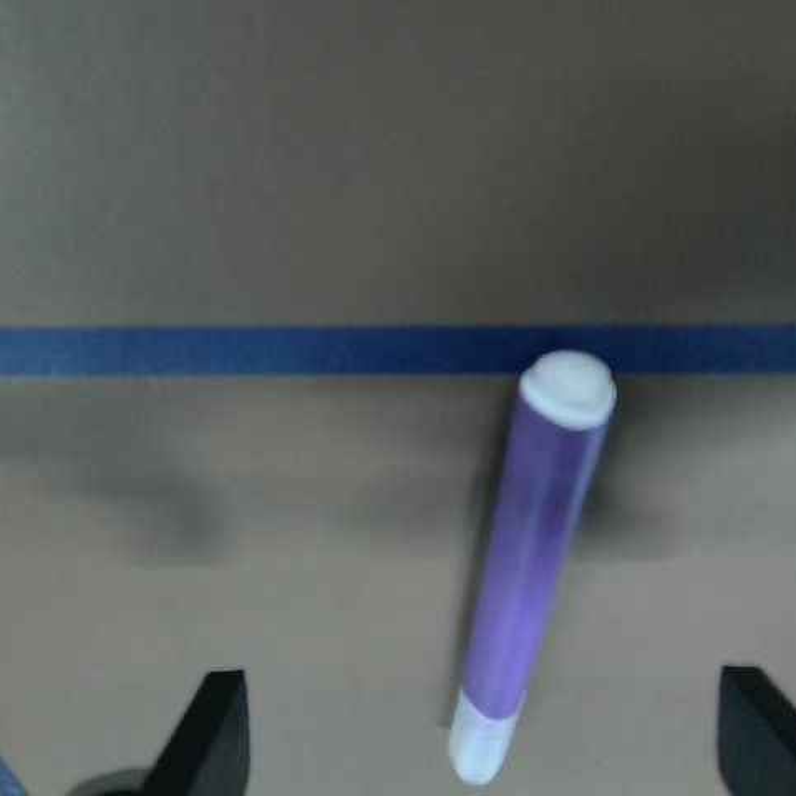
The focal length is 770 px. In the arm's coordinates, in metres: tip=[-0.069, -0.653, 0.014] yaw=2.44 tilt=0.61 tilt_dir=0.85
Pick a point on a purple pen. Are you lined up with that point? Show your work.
Purple pen: pixel (564, 402)
Spot straight below the gripper: (484, 643)
Gap right in the picture ≈ 0.009 m
Gap up in the picture ≈ 0.069 m
Picture right, in the arm's axes = (cos(yaw), sin(yaw)) = (cos(2.44), sin(2.44)) = (-0.764, 0.645)
Picture up, in the arm's axes = (-sin(yaw), cos(yaw)) = (-0.645, -0.764)
Move = gap right × picture right + gap up × picture up = 0.009 × (-0.764, 0.645) + 0.069 × (-0.645, -0.764) = (-0.051, -0.047) m
Goal = tip + move = (-0.069, -0.653) + (-0.051, -0.047) = (-0.120, -0.700) m
Length of the move = √((-0.051)² + (-0.047)²) = 0.069 m
Lined up (within 0.02 m)? 0.069 ≥ 0.02, so no
